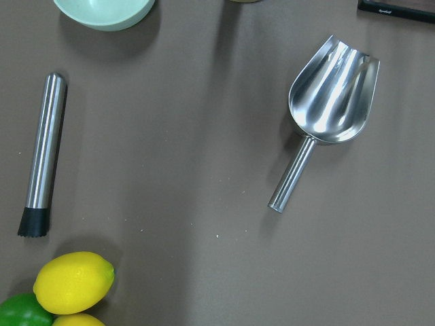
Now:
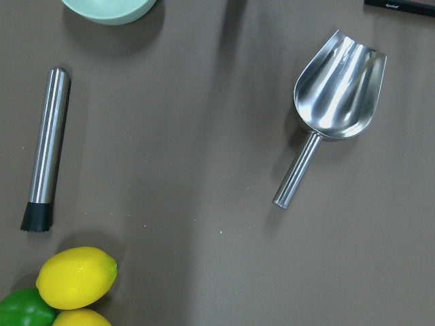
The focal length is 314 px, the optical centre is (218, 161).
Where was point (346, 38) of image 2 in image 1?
[340, 43]
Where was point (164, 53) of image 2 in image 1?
[160, 59]
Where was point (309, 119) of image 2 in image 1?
[304, 124]
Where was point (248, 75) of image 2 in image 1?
[243, 80]
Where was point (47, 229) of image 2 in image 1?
[44, 235]
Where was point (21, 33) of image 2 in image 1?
[18, 39]
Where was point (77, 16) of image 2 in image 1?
[73, 22]
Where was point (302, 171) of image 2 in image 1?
[297, 175]
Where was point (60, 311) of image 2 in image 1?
[58, 316]
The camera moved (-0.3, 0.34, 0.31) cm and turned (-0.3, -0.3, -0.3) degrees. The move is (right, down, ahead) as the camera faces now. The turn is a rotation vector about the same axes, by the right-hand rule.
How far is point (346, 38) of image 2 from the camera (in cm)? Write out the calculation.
Same point in image 1: (340, 43)
Lens distortion: small
Without the rotation = (340, 43) rotated by (0.3, 0.3, 0.3) degrees = (343, 42)
Shift in y = 42 - 38 = 4 px, too small to triangulate
Estimated depth ≈ 39.8 cm
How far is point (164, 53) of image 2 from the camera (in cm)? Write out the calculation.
Same point in image 1: (160, 59)
Lens distortion: small
Without the rotation = (160, 59) rotated by (0.3, 0.3, 0.3) degrees = (162, 57)
Shift in y = 57 - 53 = 4 px, too small to triangulate
Estimated depth ≈ 41.2 cm
